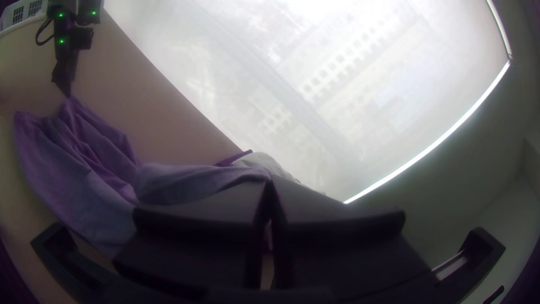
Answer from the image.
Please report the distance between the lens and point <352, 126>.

67.9cm

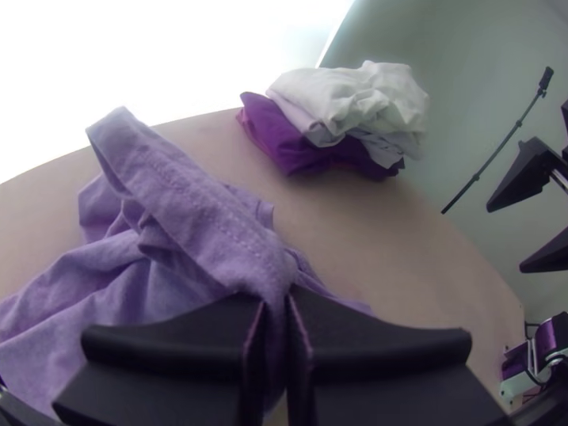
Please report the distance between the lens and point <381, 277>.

31.3cm

